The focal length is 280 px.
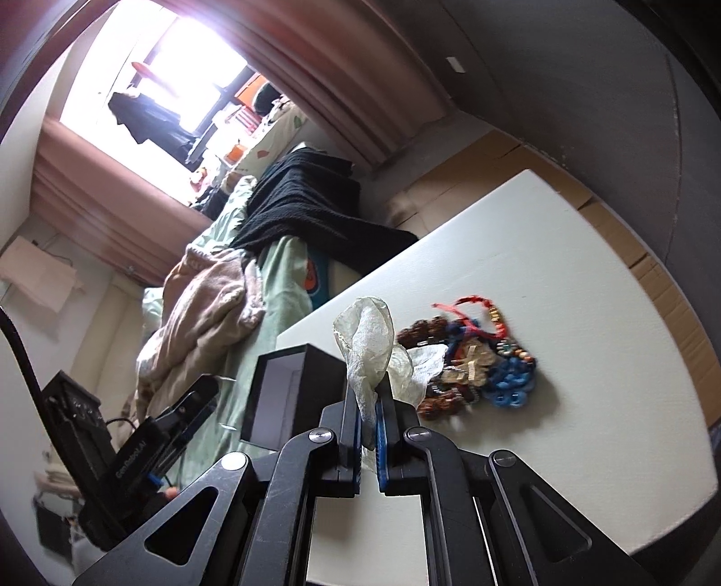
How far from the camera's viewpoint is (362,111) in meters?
1.181

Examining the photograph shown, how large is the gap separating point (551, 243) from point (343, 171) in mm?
1099

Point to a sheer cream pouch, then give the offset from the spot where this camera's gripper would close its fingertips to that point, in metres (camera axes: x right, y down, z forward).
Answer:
(367, 342), offset (0.000, -0.024, -0.021)

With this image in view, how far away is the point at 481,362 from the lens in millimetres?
183

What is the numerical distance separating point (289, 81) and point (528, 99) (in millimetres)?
1094

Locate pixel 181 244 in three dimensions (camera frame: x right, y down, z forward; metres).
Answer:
(-1.334, -0.480, 1.667)

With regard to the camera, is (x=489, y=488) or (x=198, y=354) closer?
(x=489, y=488)

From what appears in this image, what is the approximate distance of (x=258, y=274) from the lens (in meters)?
0.641

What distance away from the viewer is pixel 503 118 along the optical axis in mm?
831

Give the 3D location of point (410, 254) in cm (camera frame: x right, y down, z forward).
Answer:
(5.4, -6.6, 31.9)

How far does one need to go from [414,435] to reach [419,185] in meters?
1.266

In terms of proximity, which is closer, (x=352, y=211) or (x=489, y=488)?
(x=489, y=488)

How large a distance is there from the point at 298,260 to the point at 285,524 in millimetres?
647

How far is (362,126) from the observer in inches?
49.22

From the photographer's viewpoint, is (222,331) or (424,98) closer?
(222,331)

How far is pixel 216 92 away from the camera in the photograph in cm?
162.6

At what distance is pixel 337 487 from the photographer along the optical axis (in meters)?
0.068

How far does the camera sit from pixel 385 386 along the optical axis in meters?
0.107

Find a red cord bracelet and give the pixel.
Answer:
[473, 315]
